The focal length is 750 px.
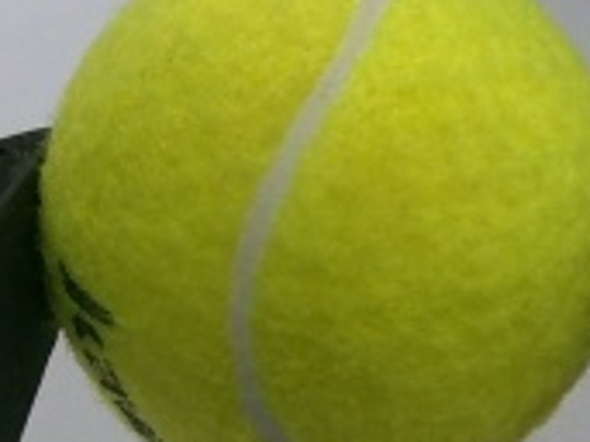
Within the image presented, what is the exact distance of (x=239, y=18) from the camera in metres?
0.061

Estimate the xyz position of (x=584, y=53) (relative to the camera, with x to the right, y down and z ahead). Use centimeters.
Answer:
(13.7, -7.9, 36.1)

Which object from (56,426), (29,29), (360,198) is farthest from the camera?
(29,29)

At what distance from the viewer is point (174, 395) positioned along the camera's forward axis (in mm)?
64

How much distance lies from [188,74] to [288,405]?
2.8 cm

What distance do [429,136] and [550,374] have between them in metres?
0.026

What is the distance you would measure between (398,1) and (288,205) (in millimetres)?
19

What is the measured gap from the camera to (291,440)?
0.064 metres

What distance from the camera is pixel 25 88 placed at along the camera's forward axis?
298 mm

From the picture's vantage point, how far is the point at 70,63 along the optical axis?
310 millimetres

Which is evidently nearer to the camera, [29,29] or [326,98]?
[326,98]

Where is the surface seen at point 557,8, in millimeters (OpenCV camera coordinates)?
(131, -106, 382)

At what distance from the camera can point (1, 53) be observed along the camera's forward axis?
0.309 metres

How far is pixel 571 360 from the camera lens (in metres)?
0.069

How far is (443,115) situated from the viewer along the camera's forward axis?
0.190 ft

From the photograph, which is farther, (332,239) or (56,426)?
(56,426)

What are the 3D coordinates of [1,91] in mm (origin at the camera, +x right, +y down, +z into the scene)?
(-116, -51, 294)

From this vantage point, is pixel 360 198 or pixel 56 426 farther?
pixel 56 426

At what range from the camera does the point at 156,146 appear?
2.34 inches

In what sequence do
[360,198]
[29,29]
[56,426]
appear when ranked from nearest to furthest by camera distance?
[360,198] < [56,426] < [29,29]
